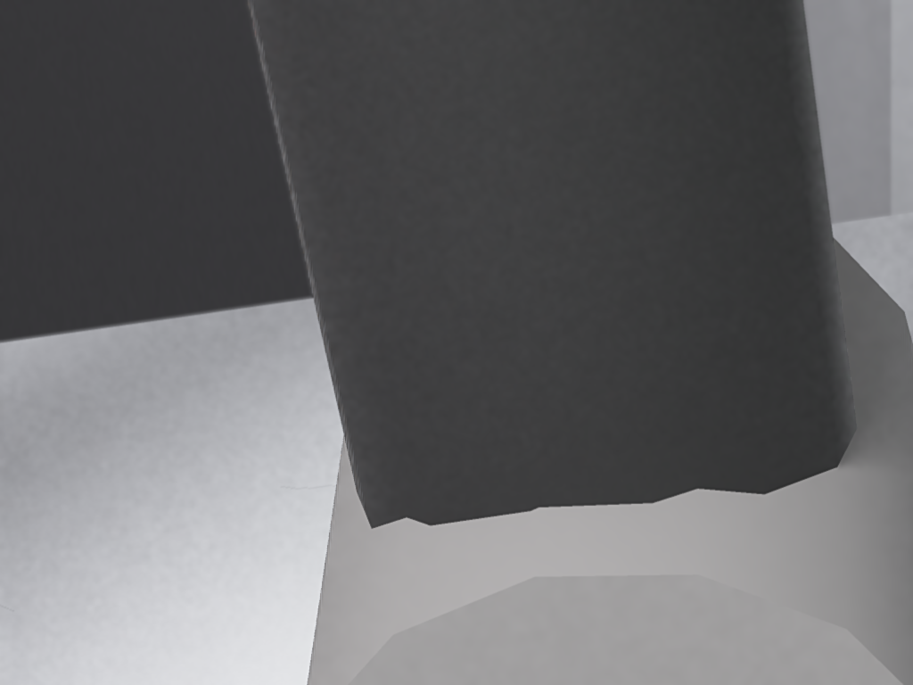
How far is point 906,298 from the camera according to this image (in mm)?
825

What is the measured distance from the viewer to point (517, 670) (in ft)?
1.596

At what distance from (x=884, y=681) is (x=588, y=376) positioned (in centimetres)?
6.1

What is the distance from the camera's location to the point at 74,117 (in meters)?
2.244

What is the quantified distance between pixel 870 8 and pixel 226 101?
577 millimetres

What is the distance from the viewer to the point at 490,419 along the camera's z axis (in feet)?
1.590

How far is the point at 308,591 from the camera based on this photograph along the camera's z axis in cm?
74.2

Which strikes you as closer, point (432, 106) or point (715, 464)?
point (432, 106)

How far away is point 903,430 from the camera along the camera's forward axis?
54.5 centimetres

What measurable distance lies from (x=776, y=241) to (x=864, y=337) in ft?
0.249

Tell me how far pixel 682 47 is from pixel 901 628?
96 millimetres

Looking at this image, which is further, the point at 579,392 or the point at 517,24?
the point at 579,392

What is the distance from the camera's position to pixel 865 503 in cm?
51.3

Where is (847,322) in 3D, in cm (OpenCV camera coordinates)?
(6.4, -0.3, 55.4)

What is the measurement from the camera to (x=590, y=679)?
0.486m

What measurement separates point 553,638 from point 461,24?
0.091m

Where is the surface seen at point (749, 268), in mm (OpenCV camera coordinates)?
(41, -10, 481)

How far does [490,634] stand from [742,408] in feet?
0.160

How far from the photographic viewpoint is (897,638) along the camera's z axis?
492 millimetres

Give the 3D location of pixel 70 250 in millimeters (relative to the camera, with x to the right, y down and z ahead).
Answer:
(-238, -57, 2101)
